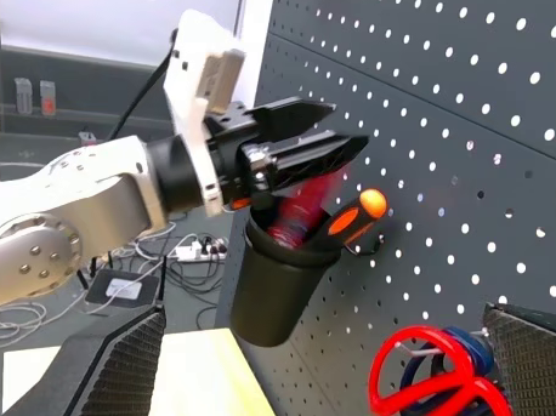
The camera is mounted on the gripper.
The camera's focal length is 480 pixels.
Based on the photo, the length of the screwdriver at 353,220 is estimated at 6.4 cm.
Measured across, the screwdriver at 353,220 comes to 2.5 cm.
Of the pair the scissors at 454,389 and the screwdriver at 353,220, the one farther out is the screwdriver.
